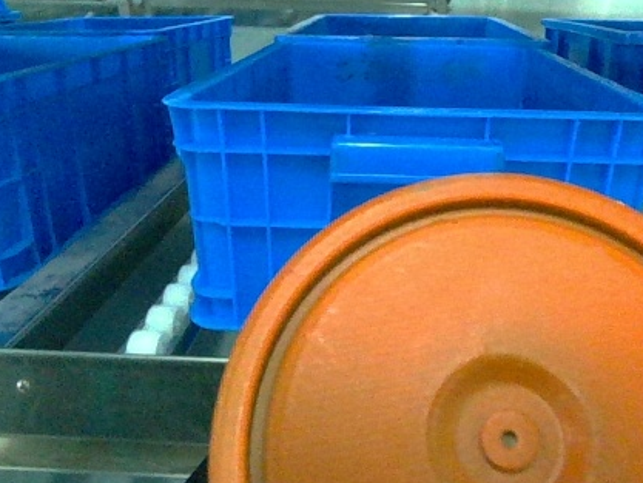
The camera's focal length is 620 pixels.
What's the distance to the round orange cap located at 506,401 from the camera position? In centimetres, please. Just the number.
8.5
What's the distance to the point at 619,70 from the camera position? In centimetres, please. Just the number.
80.2
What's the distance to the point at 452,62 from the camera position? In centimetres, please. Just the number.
76.0
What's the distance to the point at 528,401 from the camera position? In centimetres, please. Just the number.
8.4
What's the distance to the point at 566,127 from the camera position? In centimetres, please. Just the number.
36.3
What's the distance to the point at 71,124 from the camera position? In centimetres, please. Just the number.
59.1
